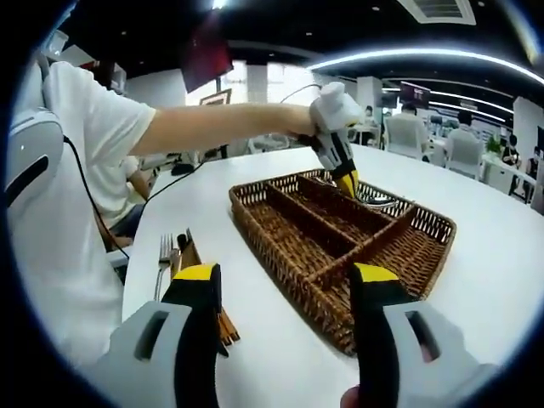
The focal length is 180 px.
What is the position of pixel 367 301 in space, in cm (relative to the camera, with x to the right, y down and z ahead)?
(4.2, 5.3, 6.9)

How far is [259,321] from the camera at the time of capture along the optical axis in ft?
0.496

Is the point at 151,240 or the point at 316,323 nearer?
the point at 316,323

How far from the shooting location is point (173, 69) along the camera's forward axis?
2.807 m

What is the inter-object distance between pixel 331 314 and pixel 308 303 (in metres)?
0.034

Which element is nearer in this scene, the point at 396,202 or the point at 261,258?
the point at 261,258

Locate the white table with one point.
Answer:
[501,281]

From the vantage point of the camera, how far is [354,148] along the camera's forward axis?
1.076 m

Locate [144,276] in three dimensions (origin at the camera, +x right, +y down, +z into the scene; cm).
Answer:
(-20.3, 12.5, 18.4)

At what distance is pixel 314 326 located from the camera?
143 mm

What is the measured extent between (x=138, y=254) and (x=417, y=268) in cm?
44.2

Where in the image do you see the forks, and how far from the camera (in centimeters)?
(161,258), 22.1 centimeters

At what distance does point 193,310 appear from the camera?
0.196ft

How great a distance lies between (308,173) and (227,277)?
30.8 cm

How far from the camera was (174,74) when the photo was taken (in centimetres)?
287.9

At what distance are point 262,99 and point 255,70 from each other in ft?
2.696

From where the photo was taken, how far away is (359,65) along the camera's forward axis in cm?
388.9

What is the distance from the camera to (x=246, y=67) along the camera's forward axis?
3.637 m

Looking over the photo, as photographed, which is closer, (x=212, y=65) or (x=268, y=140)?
(x=212, y=65)
